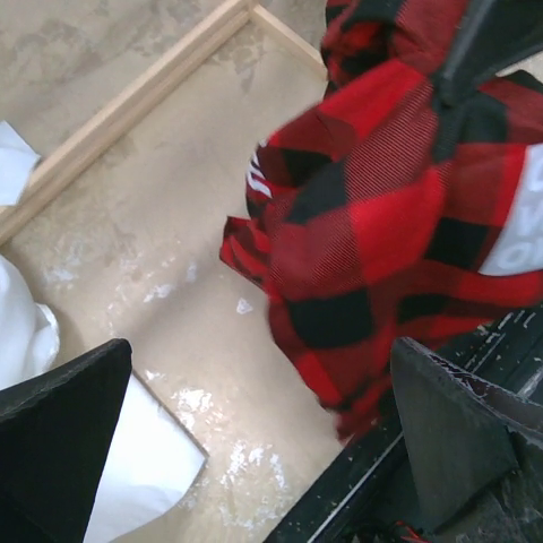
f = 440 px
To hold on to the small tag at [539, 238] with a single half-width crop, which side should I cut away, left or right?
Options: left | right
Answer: left
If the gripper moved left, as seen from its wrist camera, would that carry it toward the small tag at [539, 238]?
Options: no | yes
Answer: no
